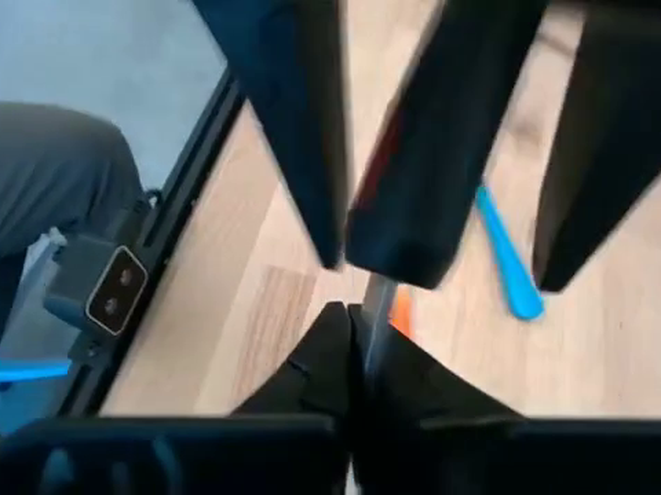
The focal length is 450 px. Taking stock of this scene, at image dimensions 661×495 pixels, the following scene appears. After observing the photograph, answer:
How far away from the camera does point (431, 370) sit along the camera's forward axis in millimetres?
72

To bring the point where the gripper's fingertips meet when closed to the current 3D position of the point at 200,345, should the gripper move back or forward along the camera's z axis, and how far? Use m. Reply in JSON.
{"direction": "forward", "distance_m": 0.160}

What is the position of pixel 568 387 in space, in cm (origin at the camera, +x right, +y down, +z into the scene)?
(14.3, 8.4, 27.6)

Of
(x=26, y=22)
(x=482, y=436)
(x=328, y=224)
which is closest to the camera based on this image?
(x=482, y=436)

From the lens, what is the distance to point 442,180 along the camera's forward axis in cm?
7.5

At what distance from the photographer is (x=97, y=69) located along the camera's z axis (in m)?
1.42

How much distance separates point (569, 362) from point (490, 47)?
26.4cm

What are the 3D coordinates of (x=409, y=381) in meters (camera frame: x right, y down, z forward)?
(0.012, 0.020, 0.068)

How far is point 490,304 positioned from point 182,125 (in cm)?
124.6

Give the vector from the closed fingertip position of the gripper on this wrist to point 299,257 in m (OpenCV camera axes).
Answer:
(-0.026, -0.011, 0.189)

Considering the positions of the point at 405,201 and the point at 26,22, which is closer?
the point at 405,201

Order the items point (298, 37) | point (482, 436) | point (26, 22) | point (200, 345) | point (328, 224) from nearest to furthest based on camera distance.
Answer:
1. point (482, 436)
2. point (298, 37)
3. point (328, 224)
4. point (200, 345)
5. point (26, 22)

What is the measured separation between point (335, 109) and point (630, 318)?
30.1cm

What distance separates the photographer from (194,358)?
0.27 m

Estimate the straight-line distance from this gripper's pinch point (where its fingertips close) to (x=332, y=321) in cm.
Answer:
1.9

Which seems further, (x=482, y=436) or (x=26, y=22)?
(x=26, y=22)

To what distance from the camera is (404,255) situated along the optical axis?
0.258 feet

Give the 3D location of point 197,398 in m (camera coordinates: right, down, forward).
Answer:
(-0.078, 0.088, 0.256)

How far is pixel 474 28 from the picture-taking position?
0.07 metres

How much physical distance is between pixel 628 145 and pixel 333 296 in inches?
8.91

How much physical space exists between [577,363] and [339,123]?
269 mm

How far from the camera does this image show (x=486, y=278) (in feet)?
0.99

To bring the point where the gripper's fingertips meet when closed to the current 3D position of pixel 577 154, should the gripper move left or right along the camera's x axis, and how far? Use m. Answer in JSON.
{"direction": "right", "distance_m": 0.039}

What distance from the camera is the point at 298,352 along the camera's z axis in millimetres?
77

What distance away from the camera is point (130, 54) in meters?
1.45

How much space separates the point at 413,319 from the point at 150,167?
117.1 centimetres

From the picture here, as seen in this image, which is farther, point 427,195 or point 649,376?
point 649,376
